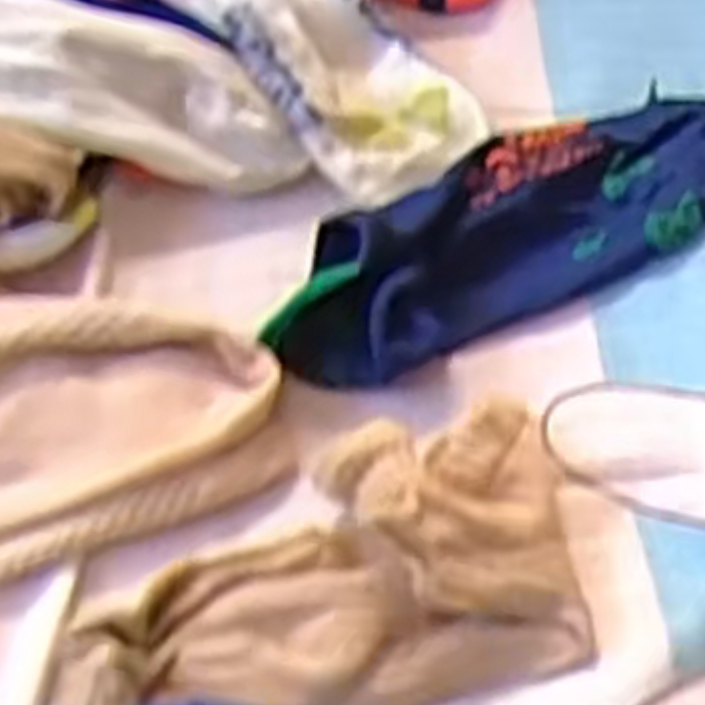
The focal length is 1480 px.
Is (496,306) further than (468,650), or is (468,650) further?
(496,306)

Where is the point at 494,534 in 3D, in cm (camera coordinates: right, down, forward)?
(3.8, 4.9, 39.9)

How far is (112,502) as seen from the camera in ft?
1.374

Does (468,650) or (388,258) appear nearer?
(468,650)

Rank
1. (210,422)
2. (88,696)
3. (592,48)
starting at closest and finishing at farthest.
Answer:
(88,696)
(210,422)
(592,48)

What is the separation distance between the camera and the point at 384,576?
1.303 feet

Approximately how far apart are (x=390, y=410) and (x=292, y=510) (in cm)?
4.4

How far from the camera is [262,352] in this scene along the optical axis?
1.440 feet

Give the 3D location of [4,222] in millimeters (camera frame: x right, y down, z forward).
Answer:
(-106, -40, 467)

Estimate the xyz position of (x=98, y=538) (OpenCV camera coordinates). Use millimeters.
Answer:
(-69, 50, 417)

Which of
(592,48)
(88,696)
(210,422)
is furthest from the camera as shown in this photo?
(592,48)

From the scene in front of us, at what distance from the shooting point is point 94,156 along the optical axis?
0.490m

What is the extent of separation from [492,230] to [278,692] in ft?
0.534

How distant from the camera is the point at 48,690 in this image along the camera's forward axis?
0.385 meters

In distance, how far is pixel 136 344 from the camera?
1.428 ft

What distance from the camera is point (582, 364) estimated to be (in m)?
0.459

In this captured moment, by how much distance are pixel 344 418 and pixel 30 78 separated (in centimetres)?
15.0

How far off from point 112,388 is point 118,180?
0.311ft

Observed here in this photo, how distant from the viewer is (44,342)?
43.3 centimetres

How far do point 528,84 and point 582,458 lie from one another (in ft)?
0.519

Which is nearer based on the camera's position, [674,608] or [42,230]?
[674,608]

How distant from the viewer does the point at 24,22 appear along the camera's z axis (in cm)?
49.1
